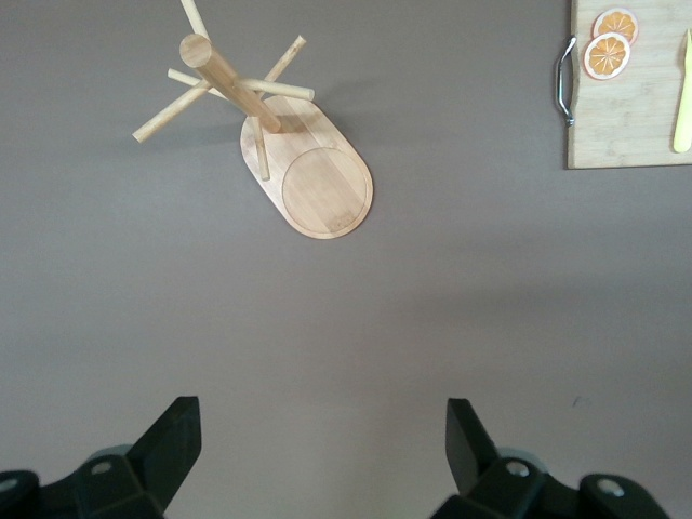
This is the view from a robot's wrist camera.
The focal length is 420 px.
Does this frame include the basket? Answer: nope
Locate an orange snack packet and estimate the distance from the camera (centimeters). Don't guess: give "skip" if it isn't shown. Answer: skip
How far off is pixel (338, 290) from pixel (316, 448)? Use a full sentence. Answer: The 3D distance between pixel (316, 448) and pixel (338, 290) comes to 25.7 centimeters.
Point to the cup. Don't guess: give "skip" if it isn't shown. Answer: skip
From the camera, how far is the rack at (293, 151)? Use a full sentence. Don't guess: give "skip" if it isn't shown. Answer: The camera's distance to the rack at (293, 151) comes out to 58.8 centimeters.
